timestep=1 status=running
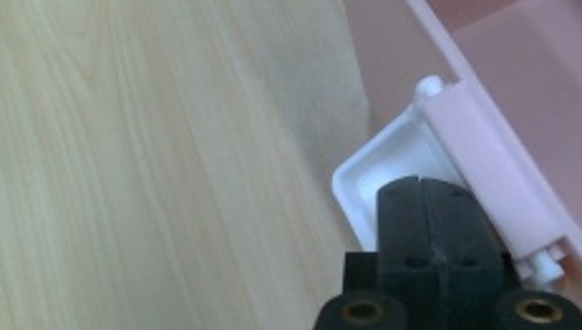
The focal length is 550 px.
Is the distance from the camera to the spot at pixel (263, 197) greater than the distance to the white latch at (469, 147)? Yes
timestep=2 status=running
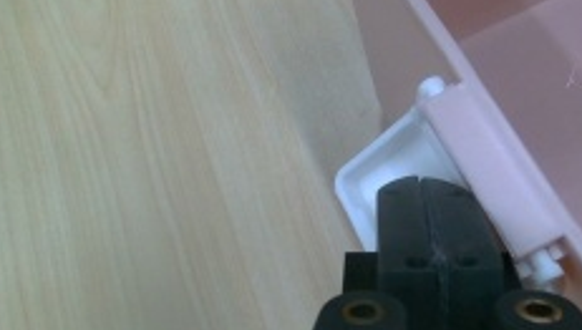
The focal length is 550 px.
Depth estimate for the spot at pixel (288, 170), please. Looks like 23.8 centimetres.
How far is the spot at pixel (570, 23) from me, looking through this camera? That's 22.7 centimetres.
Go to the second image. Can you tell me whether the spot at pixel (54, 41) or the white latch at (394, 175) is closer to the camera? It looks like the white latch at (394, 175) is nearer.
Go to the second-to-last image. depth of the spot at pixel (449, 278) 7.3 centimetres.
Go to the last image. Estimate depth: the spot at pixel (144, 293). Maybe 23.2 centimetres.
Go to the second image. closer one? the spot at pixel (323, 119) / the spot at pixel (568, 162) The spot at pixel (568, 162).
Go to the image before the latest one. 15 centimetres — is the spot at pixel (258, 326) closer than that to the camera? No
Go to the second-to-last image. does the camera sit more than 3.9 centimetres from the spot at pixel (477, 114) Yes
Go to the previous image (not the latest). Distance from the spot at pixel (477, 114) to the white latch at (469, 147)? About 0.5 centimetres, straight-line.
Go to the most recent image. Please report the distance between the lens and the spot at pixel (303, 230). The spot at pixel (303, 230) sits about 22.5 centimetres away.
